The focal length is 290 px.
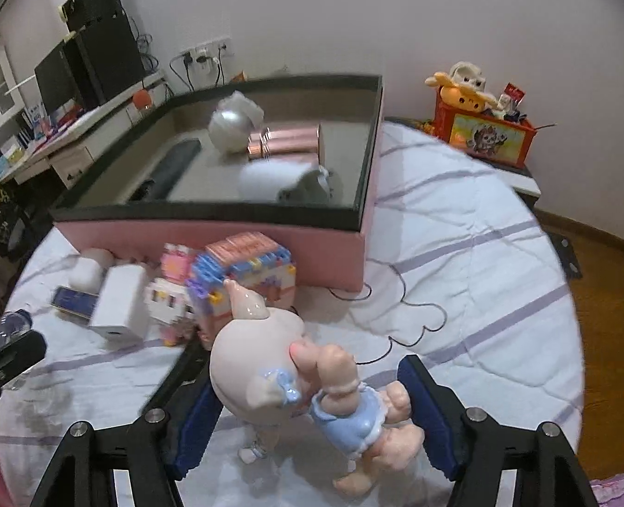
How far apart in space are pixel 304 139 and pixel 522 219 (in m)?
0.180

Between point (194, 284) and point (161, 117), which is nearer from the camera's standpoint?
point (194, 284)

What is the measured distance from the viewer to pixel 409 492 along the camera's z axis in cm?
8.7

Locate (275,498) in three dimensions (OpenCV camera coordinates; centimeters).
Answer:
(-1.7, 10.8, 9.2)

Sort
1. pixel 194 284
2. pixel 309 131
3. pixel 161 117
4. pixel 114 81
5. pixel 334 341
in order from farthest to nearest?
pixel 114 81, pixel 161 117, pixel 309 131, pixel 334 341, pixel 194 284

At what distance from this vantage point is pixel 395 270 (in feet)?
0.542

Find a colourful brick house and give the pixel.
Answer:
(245,265)

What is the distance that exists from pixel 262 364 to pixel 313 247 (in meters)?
0.075

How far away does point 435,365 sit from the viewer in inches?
4.97

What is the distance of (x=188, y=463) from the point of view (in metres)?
0.058

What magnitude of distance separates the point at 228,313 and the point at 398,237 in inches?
4.67

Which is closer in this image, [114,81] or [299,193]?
[299,193]

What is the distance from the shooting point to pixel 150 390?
0.133 metres

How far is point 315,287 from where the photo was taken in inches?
6.52

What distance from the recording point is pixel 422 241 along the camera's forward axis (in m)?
0.177

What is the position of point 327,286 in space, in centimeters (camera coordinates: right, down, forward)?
(0.9, 1.9, 16.3)

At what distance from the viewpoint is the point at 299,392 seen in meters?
0.072

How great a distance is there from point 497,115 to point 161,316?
1005 mm
